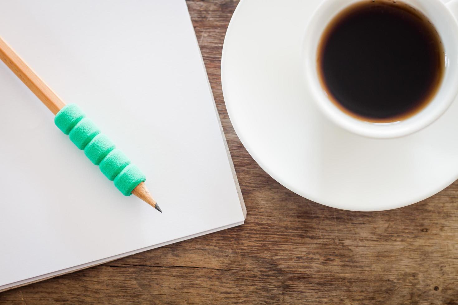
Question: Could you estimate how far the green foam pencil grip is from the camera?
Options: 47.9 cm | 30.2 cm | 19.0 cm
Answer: 19.0 cm

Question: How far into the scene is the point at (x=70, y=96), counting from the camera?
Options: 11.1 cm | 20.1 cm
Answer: 20.1 cm

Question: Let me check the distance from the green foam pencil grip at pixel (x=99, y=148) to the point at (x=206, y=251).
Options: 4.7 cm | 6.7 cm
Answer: 6.7 cm

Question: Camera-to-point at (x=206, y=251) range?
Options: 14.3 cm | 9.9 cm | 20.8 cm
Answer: 20.8 cm

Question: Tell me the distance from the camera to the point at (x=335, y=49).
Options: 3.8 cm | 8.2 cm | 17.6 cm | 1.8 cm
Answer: 17.6 cm

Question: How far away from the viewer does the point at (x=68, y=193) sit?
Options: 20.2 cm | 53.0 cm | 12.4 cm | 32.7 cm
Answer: 20.2 cm

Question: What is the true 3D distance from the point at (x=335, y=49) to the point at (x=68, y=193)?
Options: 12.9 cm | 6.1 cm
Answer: 12.9 cm

